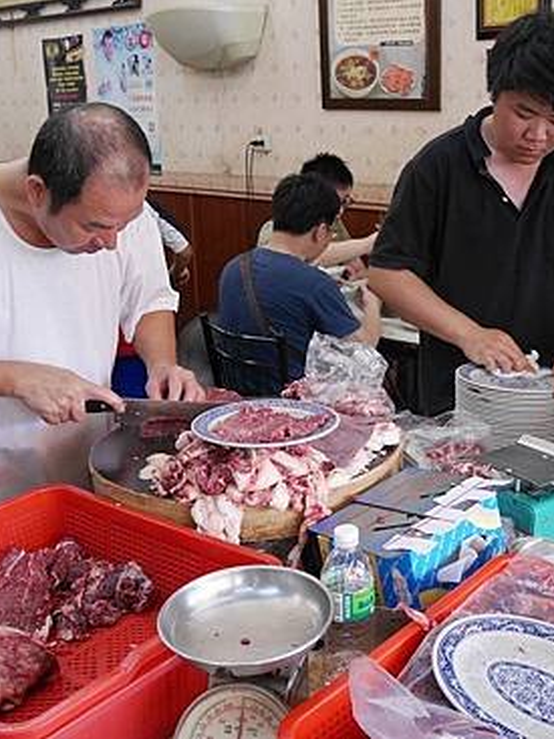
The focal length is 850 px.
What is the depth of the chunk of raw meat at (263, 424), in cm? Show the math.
Opposite edges: (214, 424), (329, 423)
Physical size: about 21.4 cm
Apparent size = sqrt((329 - 214)^2 + (424 - 423)^2) = 115 px
Depth = focal length * physical size / apparent size = 850 * 21.4 / 115 = 158.2 cm
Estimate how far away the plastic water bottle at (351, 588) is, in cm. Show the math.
Opposite edges: (341, 524), (354, 652)
Physical size: about 17.4 cm
Apparent size = sqrt((354 - 341)^2 + (652 - 524)^2) = 129 px
Depth = focal length * physical size / apparent size = 850 * 17.4 / 129 = 114.7 cm
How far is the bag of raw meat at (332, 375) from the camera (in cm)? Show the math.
Opposite edges: (290, 383), (394, 414)
Physical size: about 24.5 cm
Apparent size = sqrt((394 - 290)^2 + (414 - 383)^2) = 109 px
Depth = focal length * physical size / apparent size = 850 * 24.5 / 109 = 191.1 cm
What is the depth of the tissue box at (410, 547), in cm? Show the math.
Opposite edges: (323, 563), (456, 477)
Physical size: about 23.0 cm
Apparent size = sqrt((456 - 323)^2 + (563 - 477)^2) = 158 px
Depth = focal length * physical size / apparent size = 850 * 23.0 / 158 = 123.7 cm
